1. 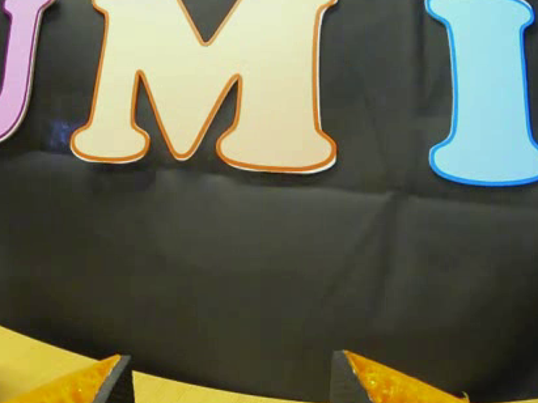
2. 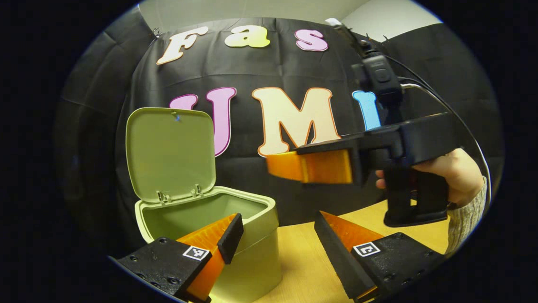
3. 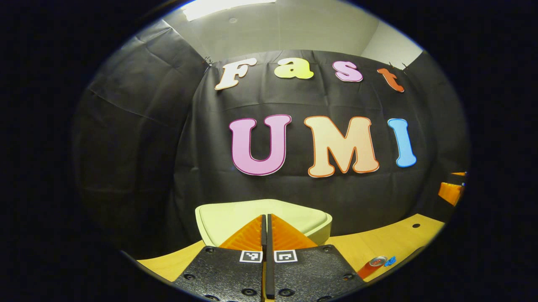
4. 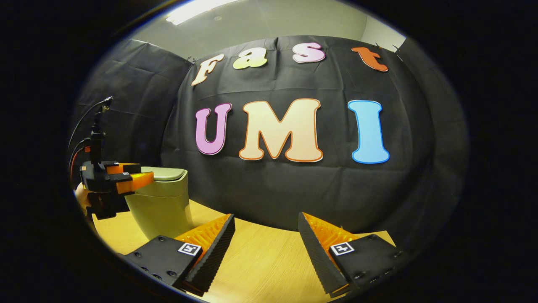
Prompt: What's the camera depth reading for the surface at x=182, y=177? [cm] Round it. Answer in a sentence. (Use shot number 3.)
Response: The camera sees the surface at x=182, y=177 at a depth of 61 cm.

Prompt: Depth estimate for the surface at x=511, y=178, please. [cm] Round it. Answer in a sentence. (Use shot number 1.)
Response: Judging by eye, the surface at x=511, y=178 is 48 cm from the camera.

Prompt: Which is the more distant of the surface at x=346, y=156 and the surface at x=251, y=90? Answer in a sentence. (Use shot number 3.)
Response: From the camera's viewpoint, the farther of the surface at x=346, y=156 and the surface at x=251, y=90 is the surface at x=251, y=90.

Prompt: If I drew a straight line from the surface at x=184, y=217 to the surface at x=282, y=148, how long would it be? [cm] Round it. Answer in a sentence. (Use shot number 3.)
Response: The estimated distance from the surface at x=282, y=148 to the surface at x=184, y=217 is 70 cm.

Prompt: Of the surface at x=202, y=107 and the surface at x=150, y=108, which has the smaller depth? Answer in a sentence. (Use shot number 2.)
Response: Comparing how far the surface at x=202, y=107 and the surface at x=150, y=108 are from the camera, the nearer is the surface at x=150, y=108.

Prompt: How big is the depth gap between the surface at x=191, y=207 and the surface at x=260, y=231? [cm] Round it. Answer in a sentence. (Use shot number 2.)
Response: From the camera, the surface at x=191, y=207 is more distant than the surface at x=260, y=231 by 9 cm.

